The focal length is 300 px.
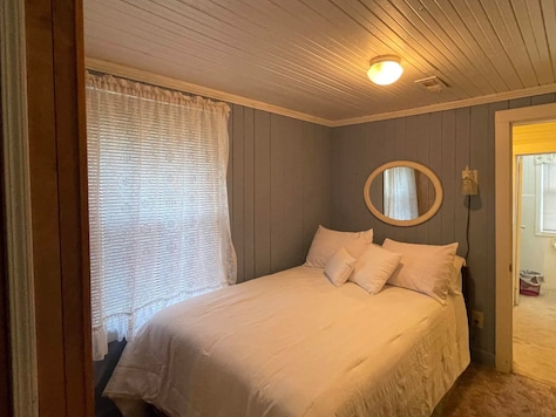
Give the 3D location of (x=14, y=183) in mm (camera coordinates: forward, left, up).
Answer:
(940, 746, 77)

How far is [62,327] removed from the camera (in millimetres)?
1064

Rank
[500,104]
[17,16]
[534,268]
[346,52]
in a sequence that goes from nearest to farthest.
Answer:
[17,16] → [346,52] → [500,104] → [534,268]

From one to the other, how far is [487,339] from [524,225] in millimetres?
3043

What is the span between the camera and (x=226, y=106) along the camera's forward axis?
2.49 m

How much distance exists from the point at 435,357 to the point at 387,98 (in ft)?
6.61

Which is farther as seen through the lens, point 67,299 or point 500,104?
point 500,104

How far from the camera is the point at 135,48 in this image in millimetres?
1715

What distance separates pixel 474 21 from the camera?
1.27 metres

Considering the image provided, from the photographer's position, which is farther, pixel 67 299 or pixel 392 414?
pixel 392 414

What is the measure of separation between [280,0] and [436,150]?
2.15 meters

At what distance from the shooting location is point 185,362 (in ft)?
5.49

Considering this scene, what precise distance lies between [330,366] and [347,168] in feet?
7.89

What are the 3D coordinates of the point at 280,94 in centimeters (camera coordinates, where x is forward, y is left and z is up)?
(248, -4, 95)

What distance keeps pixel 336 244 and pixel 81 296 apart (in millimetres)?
2226

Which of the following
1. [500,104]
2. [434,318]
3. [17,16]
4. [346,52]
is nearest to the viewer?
[17,16]

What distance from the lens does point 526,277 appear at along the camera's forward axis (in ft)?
13.7

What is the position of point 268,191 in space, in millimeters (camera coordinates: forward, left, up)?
(2914, 77, 172)

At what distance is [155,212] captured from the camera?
217 centimetres

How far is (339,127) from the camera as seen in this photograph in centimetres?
343

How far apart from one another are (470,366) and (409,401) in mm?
1436

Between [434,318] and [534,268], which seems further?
[534,268]

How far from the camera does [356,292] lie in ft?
7.50
